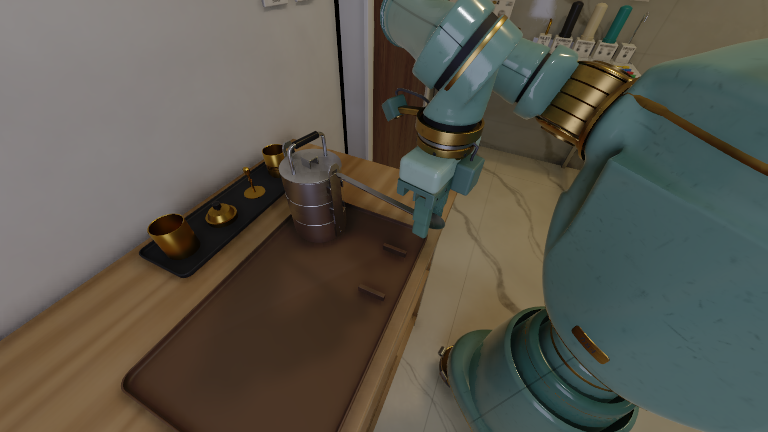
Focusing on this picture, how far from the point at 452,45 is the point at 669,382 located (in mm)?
500

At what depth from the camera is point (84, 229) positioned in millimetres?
466

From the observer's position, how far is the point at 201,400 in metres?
0.36

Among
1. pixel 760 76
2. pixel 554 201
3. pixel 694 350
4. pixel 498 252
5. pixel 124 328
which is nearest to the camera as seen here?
pixel 760 76

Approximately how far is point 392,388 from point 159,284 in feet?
3.10

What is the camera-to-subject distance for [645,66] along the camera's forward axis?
173.4cm

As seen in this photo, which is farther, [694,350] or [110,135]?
[110,135]

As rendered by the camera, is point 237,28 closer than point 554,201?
Yes

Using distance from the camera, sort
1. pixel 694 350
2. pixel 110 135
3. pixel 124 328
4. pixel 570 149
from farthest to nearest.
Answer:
pixel 570 149
pixel 110 135
pixel 124 328
pixel 694 350

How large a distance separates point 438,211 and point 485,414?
0.75 metres

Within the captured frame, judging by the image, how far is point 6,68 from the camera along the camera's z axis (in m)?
0.34

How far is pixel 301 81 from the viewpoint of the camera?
83.5cm

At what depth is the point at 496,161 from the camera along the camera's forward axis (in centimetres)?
233.7

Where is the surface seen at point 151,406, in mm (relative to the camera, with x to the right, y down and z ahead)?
(-305, 250, 355)

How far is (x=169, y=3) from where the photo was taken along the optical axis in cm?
47.5

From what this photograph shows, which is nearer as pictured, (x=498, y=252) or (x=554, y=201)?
(x=498, y=252)

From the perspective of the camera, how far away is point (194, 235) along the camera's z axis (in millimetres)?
530

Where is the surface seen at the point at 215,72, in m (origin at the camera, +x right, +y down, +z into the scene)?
(-0.364, -0.310, 0.585)

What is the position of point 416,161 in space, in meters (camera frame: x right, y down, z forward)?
(0.033, -0.055, 0.273)

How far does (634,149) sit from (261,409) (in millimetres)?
575

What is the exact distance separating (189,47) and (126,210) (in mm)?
336

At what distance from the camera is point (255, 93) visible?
695 millimetres

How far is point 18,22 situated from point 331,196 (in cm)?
44.5
